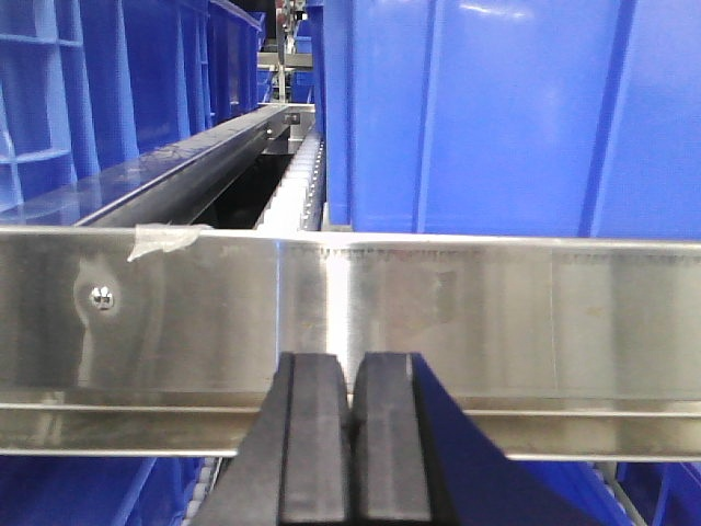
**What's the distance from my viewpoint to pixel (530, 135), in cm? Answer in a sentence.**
The camera is separated from pixel (530, 135) by 23.9 cm.

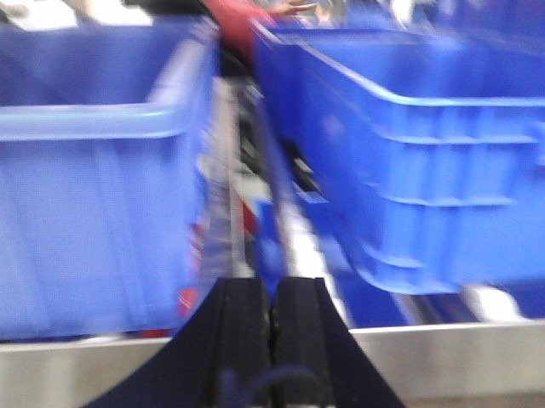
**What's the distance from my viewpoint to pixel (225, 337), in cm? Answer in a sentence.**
The camera is separated from pixel (225, 337) by 8.7 cm.

